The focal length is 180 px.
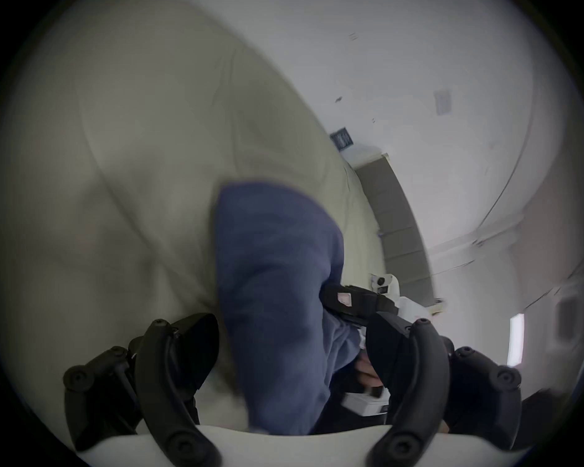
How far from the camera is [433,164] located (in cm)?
130.4

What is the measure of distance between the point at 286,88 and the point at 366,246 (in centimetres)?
71.2

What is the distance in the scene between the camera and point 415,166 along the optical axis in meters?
1.359

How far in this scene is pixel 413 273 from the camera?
824 millimetres

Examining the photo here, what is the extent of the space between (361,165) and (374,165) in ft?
0.351

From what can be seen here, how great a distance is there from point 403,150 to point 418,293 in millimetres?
1161

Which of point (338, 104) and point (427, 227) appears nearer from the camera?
point (338, 104)

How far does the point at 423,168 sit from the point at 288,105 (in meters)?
1.657

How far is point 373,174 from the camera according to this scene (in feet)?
3.943

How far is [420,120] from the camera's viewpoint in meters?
0.924

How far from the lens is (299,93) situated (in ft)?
2.730

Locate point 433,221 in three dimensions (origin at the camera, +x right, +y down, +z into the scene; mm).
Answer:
(2380, -209, 2348)

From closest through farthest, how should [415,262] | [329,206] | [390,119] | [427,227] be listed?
[329,206] < [415,262] < [390,119] < [427,227]

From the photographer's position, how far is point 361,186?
3.911ft

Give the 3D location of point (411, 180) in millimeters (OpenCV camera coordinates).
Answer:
(1258, -562, 1540)

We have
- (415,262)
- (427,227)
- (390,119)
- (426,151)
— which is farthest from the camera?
(427,227)

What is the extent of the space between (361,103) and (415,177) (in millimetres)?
1059

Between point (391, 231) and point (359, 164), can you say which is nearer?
point (391, 231)

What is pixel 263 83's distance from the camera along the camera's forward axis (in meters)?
0.302

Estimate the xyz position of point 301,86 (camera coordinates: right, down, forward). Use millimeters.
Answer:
(52, -855, 789)

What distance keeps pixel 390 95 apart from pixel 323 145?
794 millimetres

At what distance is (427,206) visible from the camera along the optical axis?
1.953 meters

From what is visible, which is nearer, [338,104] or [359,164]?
[338,104]
